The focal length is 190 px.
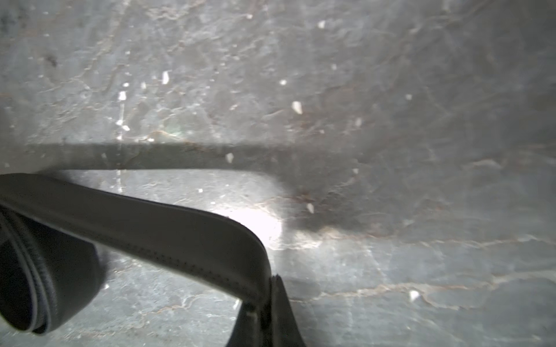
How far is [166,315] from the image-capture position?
0.175 m

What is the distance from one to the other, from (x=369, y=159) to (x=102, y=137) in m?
0.184

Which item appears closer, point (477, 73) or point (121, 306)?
point (477, 73)

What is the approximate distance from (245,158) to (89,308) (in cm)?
23.1

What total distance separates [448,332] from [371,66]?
155 millimetres

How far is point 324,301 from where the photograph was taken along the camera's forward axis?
0.440 feet

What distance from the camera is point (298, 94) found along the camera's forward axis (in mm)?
107

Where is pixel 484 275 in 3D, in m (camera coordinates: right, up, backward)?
(0.119, -0.052, -0.107)

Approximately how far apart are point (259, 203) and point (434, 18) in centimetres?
12.3

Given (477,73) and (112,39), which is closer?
(477,73)

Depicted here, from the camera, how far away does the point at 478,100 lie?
9.0cm

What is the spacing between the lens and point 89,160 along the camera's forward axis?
15.3 cm

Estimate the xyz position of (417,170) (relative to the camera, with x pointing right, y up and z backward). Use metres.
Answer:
(0.079, 0.001, -0.103)

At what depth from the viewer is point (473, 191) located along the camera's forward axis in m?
0.099

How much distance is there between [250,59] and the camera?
10.9 cm

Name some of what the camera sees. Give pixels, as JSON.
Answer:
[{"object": "strap", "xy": [156, 228]}]

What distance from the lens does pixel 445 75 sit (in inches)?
3.58

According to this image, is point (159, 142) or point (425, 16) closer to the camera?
point (425, 16)
